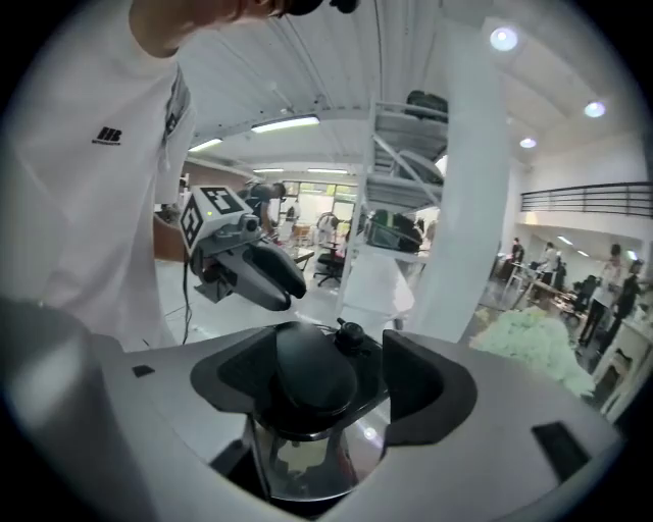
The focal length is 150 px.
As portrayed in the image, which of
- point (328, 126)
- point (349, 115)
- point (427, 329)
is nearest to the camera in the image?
point (427, 329)

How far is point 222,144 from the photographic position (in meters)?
3.301

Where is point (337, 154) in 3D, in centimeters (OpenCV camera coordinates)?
(25.1, -282.2, 383.8)

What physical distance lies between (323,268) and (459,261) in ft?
8.652

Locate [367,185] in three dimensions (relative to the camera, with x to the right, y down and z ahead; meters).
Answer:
(0.305, -0.549, 1.113)

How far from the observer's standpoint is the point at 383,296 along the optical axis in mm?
1250

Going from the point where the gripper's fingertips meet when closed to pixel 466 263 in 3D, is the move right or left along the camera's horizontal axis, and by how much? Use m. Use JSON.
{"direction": "right", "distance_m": 0.611}

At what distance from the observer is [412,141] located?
0.951m

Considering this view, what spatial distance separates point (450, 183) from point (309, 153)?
4392 mm

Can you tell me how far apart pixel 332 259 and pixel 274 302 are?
2.622 m

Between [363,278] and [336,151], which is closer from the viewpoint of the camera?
[363,278]

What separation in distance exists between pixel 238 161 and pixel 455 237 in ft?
21.148

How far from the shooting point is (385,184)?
0.983 meters

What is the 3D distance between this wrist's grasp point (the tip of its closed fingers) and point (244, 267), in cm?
10.9

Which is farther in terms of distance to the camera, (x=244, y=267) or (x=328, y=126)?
(x=328, y=126)

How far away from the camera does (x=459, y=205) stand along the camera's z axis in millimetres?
521

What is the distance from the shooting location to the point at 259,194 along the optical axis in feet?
5.567

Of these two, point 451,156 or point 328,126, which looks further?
point 328,126

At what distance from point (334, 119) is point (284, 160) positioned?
2.799 meters

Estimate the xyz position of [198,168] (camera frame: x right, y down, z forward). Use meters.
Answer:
(-4.474, -3.029, 3.996)

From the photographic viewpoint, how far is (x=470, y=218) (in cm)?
50.8

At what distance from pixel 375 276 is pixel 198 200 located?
1684 mm

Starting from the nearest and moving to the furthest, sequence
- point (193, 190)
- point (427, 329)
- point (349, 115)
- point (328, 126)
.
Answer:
point (193, 190) → point (427, 329) → point (349, 115) → point (328, 126)

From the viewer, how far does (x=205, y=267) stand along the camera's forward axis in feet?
0.539

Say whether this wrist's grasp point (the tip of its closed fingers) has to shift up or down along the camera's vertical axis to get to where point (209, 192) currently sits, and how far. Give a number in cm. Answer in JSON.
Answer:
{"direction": "up", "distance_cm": 13.7}

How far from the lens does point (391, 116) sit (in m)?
0.732

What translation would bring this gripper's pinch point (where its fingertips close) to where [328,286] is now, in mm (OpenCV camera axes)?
(6, 493, 2612)
